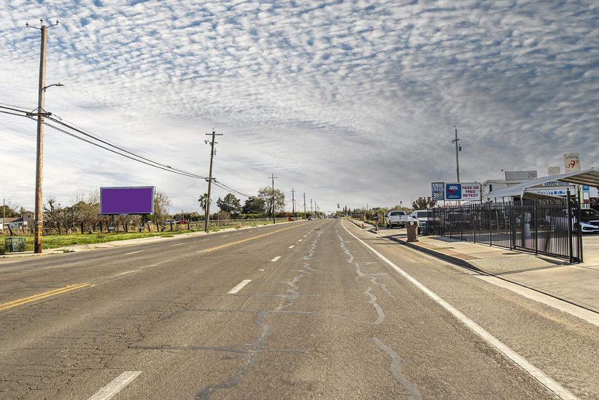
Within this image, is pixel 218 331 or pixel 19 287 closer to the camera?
pixel 218 331

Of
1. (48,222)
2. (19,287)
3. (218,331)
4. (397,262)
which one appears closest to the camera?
(218,331)

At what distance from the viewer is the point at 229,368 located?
4.98 m

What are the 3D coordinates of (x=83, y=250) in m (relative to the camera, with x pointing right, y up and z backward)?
(-12.53, -2.92, -27.48)

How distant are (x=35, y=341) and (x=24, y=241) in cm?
2304

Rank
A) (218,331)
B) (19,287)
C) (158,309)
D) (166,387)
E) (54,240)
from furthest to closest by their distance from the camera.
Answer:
1. (54,240)
2. (19,287)
3. (158,309)
4. (218,331)
5. (166,387)

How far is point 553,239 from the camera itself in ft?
49.2

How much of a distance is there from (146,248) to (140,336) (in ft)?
73.9

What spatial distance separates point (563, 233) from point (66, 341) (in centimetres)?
1377

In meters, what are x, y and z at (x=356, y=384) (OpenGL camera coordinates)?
(0.54, -1.76, -4.52)

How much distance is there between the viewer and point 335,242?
2895cm

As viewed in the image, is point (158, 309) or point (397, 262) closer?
point (158, 309)

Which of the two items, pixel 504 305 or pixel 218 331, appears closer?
pixel 218 331

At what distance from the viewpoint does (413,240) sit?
89.0 ft

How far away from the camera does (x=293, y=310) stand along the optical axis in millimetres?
8008

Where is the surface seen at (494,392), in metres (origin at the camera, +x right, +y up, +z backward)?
(1.77, -1.75, -4.30)

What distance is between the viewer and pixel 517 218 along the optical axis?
1780cm

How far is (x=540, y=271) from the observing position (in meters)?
12.6

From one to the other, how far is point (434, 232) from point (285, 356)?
30132mm

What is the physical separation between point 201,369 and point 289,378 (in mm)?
955

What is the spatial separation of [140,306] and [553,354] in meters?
6.48

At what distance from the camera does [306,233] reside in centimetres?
4203

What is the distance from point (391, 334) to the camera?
6414mm
